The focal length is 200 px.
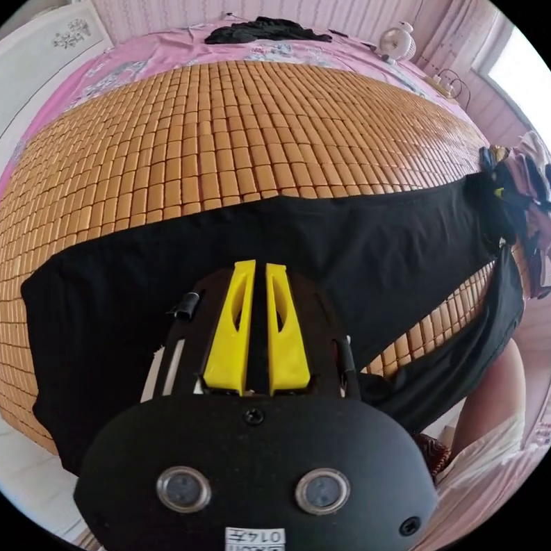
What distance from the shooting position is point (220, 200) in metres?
0.26

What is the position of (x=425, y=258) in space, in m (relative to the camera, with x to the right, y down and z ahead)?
(0.263, -0.024, 0.286)

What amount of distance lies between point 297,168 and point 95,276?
0.35 metres

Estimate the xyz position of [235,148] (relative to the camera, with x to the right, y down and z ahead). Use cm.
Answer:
(-6.8, -21.9, 29.0)

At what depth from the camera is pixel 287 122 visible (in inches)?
12.75

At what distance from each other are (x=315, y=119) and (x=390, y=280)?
1.197 ft

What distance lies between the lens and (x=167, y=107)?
0.985 feet

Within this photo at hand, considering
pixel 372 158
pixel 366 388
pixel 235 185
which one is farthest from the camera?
pixel 372 158

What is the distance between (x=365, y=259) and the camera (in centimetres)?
26.1

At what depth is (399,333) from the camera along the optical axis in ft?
0.82

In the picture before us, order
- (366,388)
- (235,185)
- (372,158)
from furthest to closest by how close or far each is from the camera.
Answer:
(372,158)
(235,185)
(366,388)

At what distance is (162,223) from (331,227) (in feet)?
0.76

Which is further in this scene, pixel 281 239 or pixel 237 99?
pixel 237 99

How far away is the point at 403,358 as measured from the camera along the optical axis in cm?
25.0

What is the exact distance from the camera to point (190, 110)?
0.30 m

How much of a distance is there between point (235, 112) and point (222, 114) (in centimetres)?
2.9

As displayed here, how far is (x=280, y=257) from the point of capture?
24.0cm

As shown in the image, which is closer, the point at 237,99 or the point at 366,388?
the point at 366,388

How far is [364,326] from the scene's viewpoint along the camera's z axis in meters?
0.24

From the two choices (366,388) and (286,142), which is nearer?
(366,388)

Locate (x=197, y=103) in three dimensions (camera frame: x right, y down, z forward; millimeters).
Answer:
(-172, -389, 314)

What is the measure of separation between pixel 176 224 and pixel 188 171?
10.6 cm

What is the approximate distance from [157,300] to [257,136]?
31.9 centimetres
